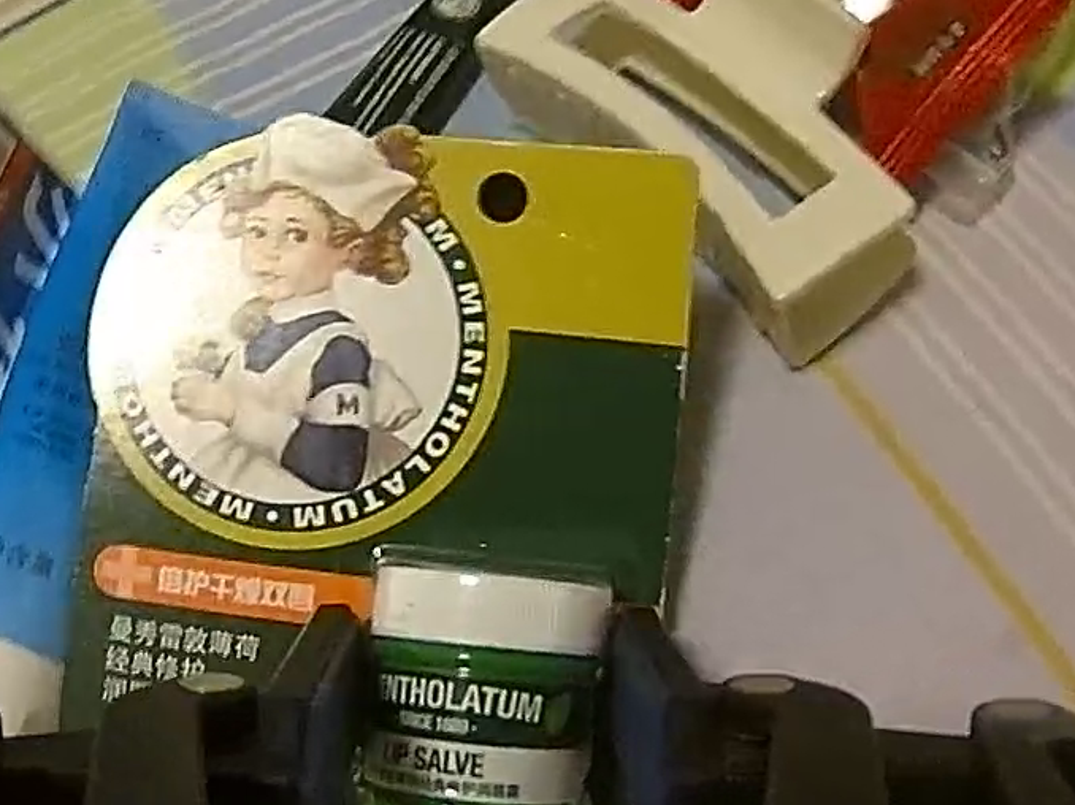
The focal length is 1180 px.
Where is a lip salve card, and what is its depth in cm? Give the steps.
Location: (348, 343)
Edge pixels: (98, 414), (677, 454)
Apparent size = √((677 - 98)² + (454 - 414)²) = 580 px
Real size ≈ 8.6 cm
Depth = focal length × real size / apparent size = 1180 × 8.6 / 580 = 17.5 cm
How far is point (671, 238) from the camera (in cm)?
17.4
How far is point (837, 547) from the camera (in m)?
0.181
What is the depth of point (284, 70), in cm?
25.7
